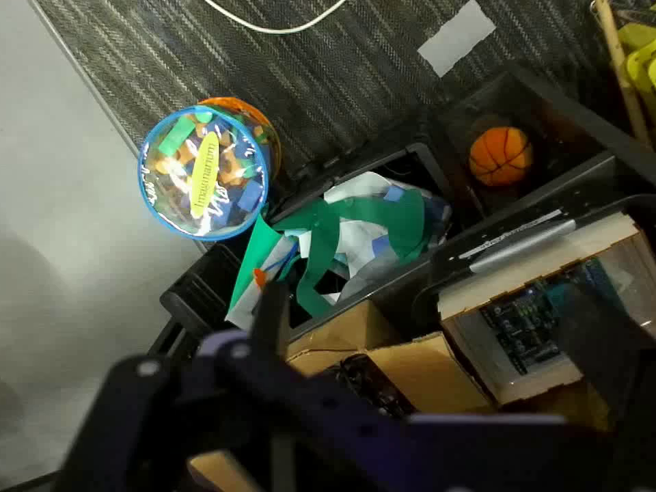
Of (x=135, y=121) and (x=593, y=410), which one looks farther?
(x=135, y=121)

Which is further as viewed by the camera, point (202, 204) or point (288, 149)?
point (288, 149)

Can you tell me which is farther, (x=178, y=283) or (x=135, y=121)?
(x=135, y=121)

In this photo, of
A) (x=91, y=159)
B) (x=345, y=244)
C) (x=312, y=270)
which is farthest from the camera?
(x=91, y=159)

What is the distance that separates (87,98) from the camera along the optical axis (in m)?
1.55

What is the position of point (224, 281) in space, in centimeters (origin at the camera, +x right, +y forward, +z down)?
(-26.0, 126.1, 9.0)

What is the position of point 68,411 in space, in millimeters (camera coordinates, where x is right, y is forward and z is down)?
(-1110, 2165, 708)

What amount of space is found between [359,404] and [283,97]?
4.591 feet

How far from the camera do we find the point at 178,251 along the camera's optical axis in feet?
5.71

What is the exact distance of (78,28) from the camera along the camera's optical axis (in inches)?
55.27

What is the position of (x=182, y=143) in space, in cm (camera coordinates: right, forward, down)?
(-35.1, 121.3, -24.8)

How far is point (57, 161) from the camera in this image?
165.3 cm

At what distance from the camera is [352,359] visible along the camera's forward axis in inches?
24.96

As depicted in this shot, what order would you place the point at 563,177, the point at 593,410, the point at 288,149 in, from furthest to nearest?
the point at 288,149
the point at 563,177
the point at 593,410

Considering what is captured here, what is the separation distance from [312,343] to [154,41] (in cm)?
113.4

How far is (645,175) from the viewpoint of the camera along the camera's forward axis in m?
0.50

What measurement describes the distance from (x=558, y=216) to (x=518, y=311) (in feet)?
0.36

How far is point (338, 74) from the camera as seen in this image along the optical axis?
136.1cm

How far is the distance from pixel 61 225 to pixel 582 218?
5.670 ft

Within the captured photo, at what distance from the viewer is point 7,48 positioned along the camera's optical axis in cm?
151.8

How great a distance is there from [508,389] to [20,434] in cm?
244.1

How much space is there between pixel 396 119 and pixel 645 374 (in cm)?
134.3

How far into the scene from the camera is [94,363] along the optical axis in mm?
2017
